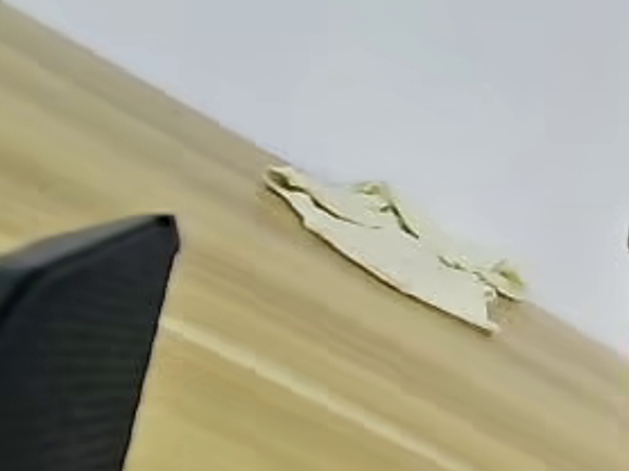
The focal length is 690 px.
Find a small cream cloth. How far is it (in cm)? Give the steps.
Position in the image: (360, 220)
Endpoints: (281, 166), (493, 302)
Span in pixels = √((493 - 281)² + (302 - 166)²) = 252 px
Physical span ≈ 21.4 cm
Distance from the camera = focal length · physical span / span in pixels = 690 · 21.4 / 252 = 58.6 cm
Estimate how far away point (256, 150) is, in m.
0.609
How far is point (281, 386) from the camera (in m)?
0.307
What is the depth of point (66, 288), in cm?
7.0
